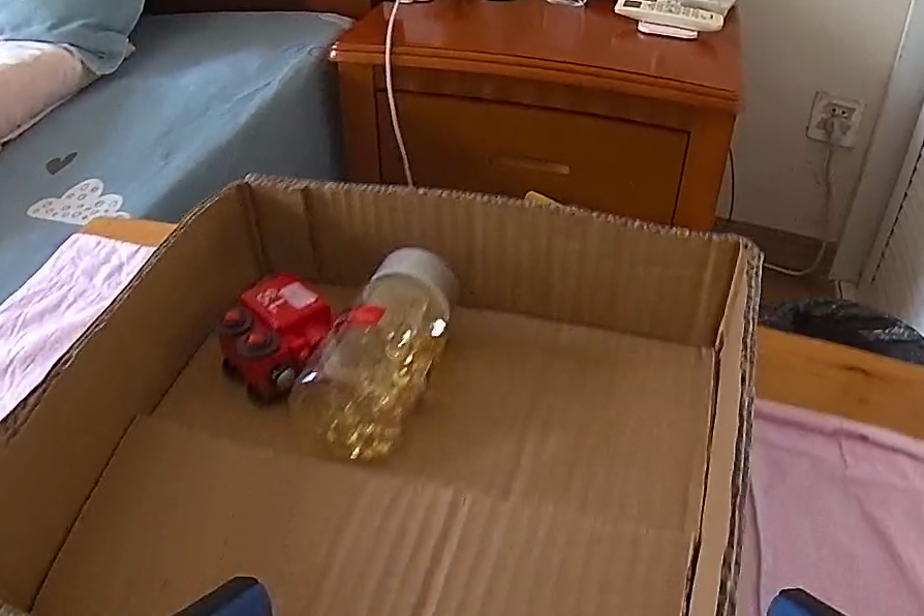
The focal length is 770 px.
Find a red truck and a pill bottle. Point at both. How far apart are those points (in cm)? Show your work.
Red truck: pixel (270, 339), depth ≈ 31.6 cm
Pill bottle: pixel (378, 365), depth ≈ 30.0 cm
Gap across the image ≈ 5.3 cm
Depth gap = 31.6 − 30.0 = 1.6 cm
Straight-line distance = √(gap across the image² + depth gap²) = √(5.3² + 1.6²) = 5.5 cm
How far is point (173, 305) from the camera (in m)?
0.324
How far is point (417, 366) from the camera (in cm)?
30.9
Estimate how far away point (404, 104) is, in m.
0.862
